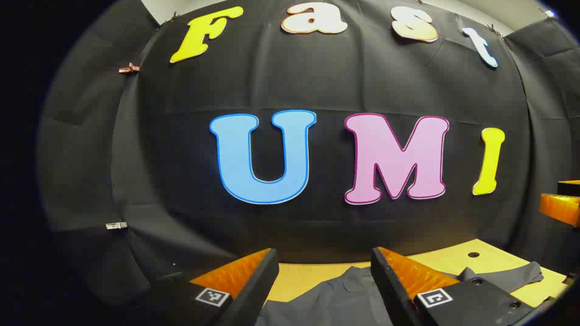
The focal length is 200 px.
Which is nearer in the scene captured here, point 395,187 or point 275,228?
point 395,187

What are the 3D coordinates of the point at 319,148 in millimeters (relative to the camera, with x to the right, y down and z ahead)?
(84, -50, 567)

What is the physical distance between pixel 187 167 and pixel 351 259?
2.299ft

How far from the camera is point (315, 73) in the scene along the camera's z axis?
54.6 cm

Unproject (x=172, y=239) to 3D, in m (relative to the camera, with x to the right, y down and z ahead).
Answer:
(-0.498, 0.342, 0.638)

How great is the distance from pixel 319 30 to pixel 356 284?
38.73 inches

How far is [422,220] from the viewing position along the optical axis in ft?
1.80

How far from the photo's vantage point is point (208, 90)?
58.4cm

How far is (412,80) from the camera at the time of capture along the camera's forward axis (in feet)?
1.63

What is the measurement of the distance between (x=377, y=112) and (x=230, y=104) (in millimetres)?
460

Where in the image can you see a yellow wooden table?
[488,260]

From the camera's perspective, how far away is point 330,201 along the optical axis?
58.5 centimetres

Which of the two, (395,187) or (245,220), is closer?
(395,187)

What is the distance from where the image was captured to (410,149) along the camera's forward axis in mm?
520

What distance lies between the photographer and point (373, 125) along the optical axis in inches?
20.92

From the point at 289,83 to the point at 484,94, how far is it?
0.78 m

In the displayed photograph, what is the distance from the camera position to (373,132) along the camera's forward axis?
21.00 inches
